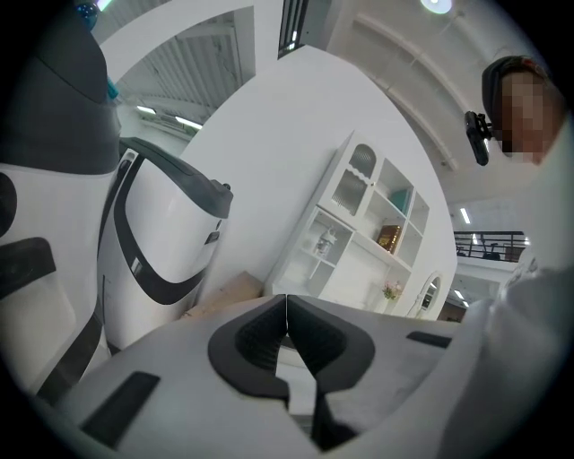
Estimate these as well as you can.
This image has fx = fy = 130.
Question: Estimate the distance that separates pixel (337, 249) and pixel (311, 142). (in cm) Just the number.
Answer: 87.2

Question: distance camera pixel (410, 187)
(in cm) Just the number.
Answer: 89.7

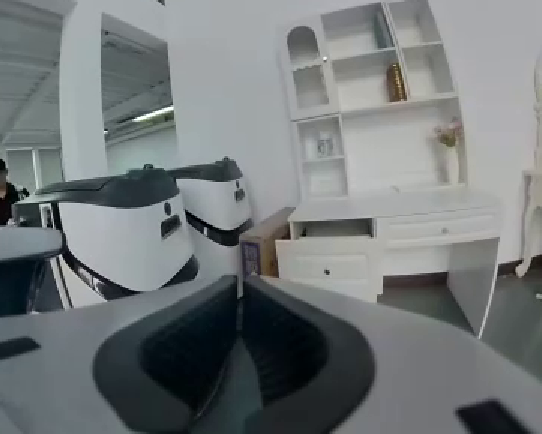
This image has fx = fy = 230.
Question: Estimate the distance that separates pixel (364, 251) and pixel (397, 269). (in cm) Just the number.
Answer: 104.4

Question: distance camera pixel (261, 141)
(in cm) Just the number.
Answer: 164.0

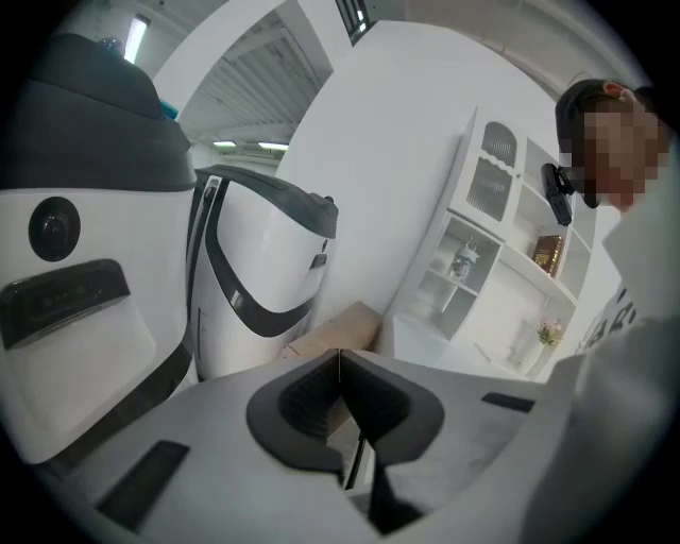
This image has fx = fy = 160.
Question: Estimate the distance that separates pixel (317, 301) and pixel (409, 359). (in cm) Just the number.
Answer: 72.7

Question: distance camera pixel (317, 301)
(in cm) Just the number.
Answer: 103.6

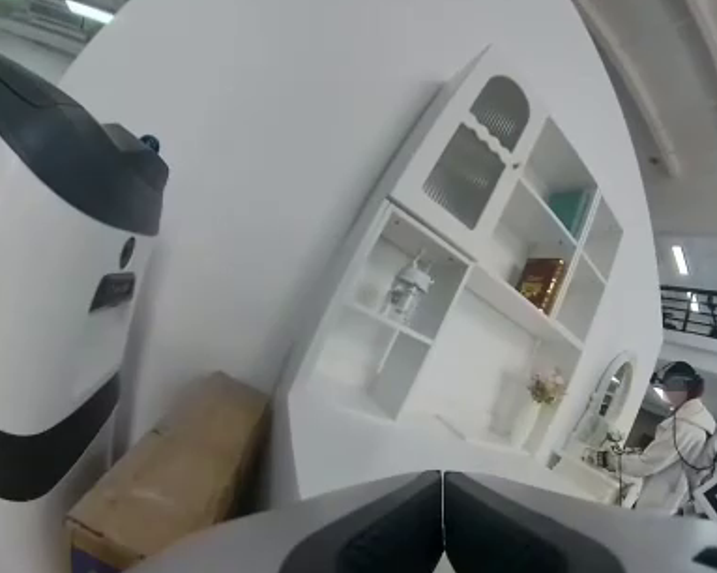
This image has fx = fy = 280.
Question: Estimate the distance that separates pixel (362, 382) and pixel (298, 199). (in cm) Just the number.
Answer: 60.3

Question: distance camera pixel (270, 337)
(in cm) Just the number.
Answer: 84.1

